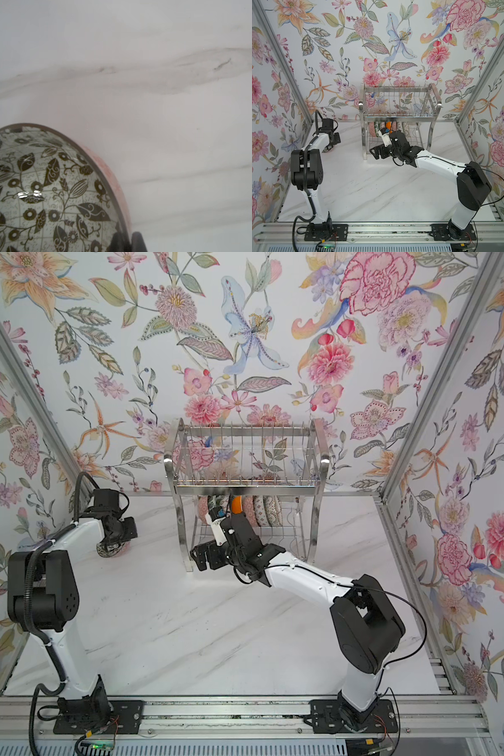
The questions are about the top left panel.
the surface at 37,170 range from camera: 5in
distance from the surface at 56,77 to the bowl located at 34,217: 4in
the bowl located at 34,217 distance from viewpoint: 5in
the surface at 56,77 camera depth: 7in
